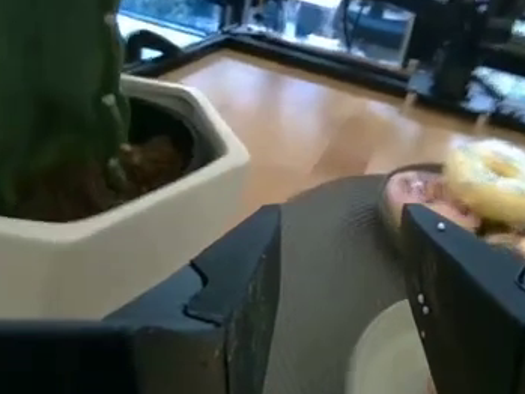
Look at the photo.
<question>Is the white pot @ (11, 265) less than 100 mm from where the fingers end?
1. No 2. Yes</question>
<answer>2</answer>
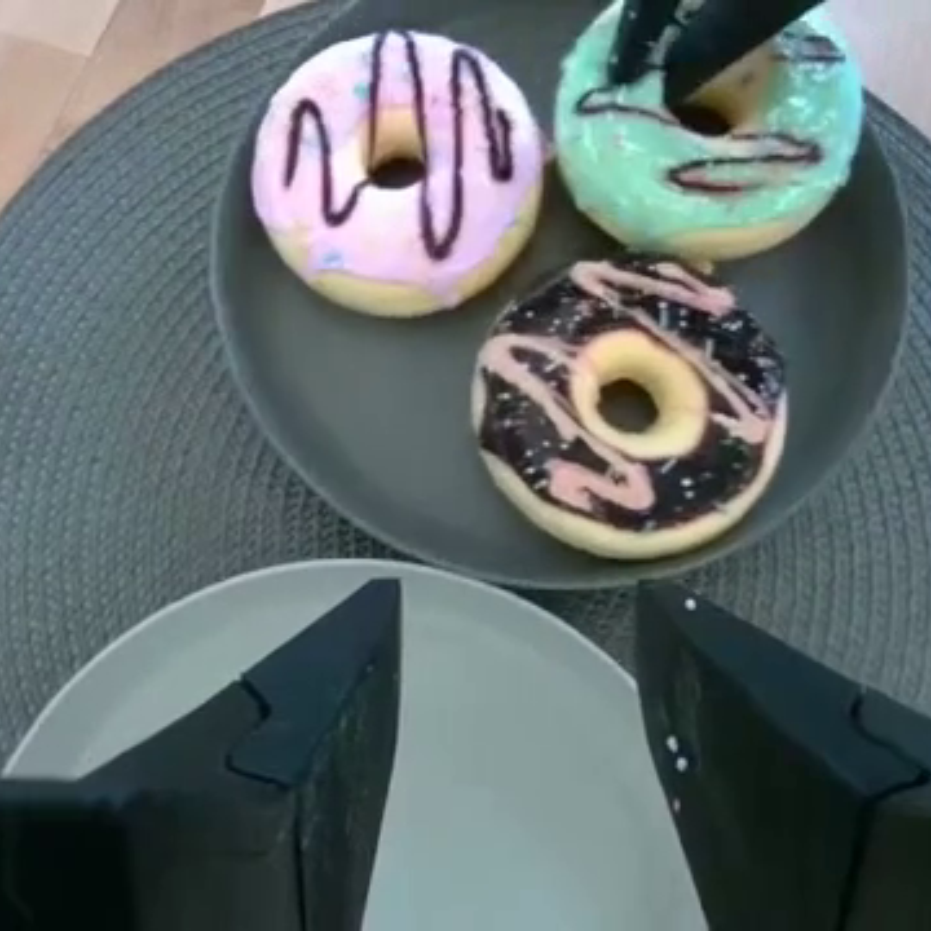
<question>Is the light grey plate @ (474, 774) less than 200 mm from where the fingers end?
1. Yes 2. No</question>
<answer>1</answer>
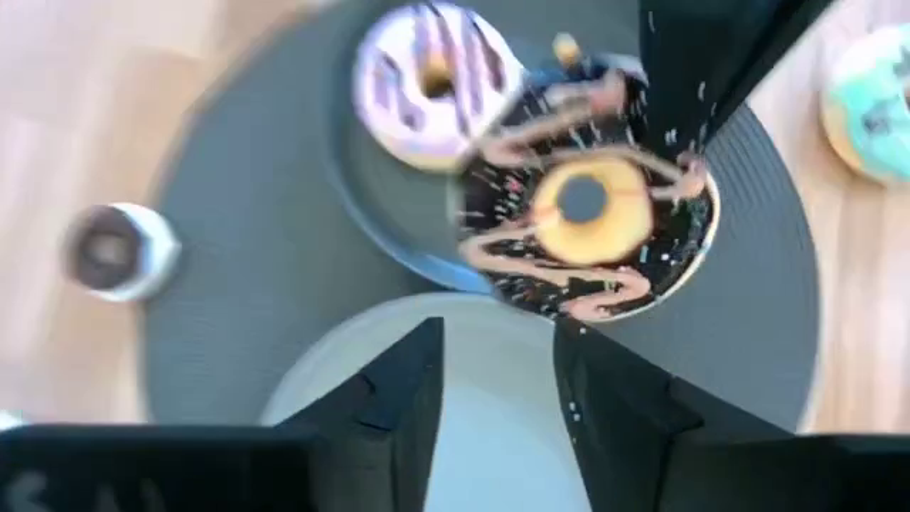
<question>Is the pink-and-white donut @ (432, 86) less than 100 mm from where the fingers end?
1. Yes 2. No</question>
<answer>2</answer>
